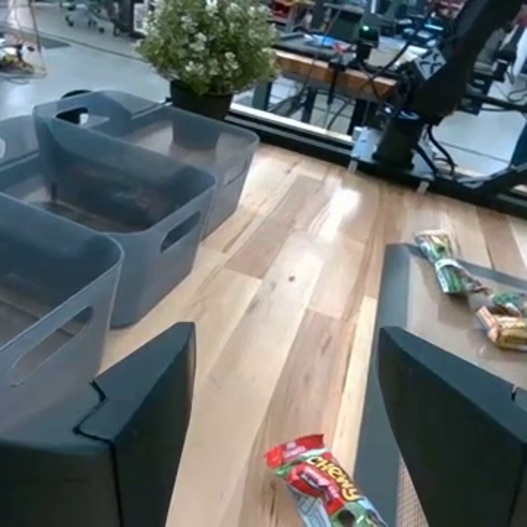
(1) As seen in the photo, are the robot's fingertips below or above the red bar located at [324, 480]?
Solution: above
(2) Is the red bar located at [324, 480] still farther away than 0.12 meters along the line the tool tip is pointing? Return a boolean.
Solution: false
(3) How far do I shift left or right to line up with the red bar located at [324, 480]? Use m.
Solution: right by 0.024 meters
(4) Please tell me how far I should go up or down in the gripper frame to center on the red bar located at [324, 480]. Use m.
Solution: down by 0.122 meters
